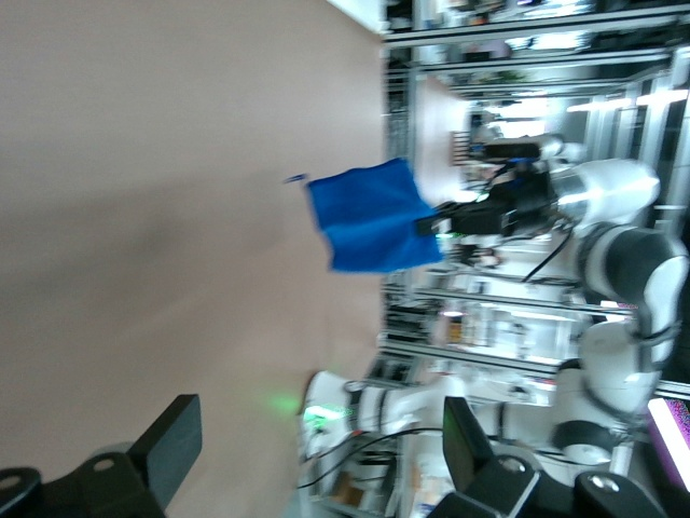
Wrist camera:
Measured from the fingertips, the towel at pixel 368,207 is 366mm away.
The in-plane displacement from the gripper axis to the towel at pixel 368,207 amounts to 34mm to the right and 99mm up.
